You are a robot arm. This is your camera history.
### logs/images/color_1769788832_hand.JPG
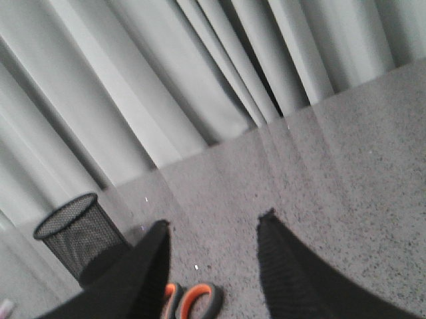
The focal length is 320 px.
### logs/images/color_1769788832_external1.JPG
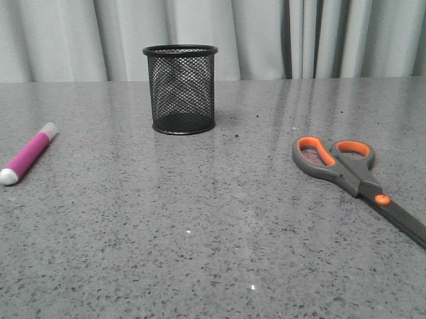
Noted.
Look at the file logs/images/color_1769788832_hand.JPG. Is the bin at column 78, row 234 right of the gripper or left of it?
Left, judging by the image.
